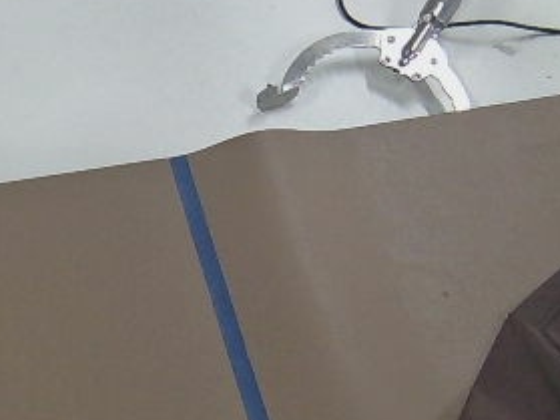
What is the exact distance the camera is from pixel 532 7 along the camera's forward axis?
80.1cm

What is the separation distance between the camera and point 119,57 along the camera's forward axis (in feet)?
2.298

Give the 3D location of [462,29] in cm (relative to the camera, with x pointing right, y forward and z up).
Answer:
(14.2, 77.4, 14.0)

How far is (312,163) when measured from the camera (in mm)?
542

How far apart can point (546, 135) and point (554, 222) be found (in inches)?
2.39

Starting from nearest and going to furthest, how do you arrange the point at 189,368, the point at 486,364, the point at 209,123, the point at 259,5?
1. the point at 189,368
2. the point at 486,364
3. the point at 209,123
4. the point at 259,5

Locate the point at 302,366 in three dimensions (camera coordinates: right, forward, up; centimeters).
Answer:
(1.1, 47.3, -7.9)

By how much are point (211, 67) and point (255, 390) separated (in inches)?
12.58

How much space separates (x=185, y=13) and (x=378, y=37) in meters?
0.148

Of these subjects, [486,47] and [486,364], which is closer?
[486,364]

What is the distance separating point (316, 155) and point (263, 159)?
0.103 ft

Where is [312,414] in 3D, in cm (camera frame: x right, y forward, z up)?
(1.6, 45.9, -10.1)

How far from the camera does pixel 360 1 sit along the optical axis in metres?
0.776

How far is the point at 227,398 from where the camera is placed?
1.496 ft

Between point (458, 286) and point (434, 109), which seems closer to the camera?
point (458, 286)

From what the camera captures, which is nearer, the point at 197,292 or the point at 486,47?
the point at 197,292

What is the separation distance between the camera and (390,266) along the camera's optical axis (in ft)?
1.691

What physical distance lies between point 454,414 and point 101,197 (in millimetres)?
218

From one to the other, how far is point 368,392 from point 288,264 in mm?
82

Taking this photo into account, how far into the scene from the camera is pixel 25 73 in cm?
67.7

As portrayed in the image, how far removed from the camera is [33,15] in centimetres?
70.9

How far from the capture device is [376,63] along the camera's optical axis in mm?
735

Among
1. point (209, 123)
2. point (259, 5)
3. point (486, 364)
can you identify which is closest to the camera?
point (486, 364)
